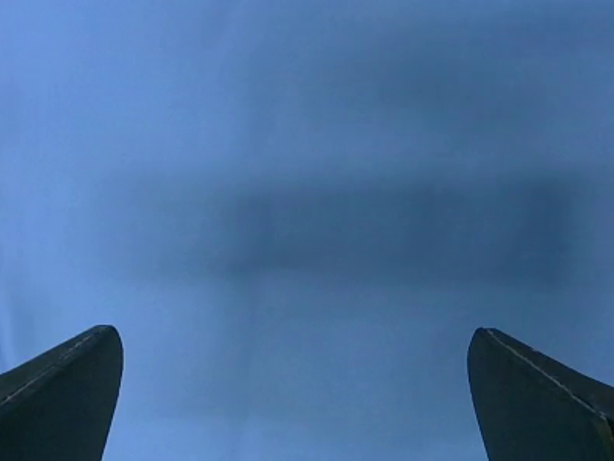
Please tell me the depth of point (359, 460) as seen from the camera. 21.8 cm
Estimate how far from the lens point (402, 181) is. 18.9 cm
How far is it from point (537, 212) over to point (540, 348)? 4.8 cm
How far away from the viewer does point (333, 149) sit? 18.6 cm
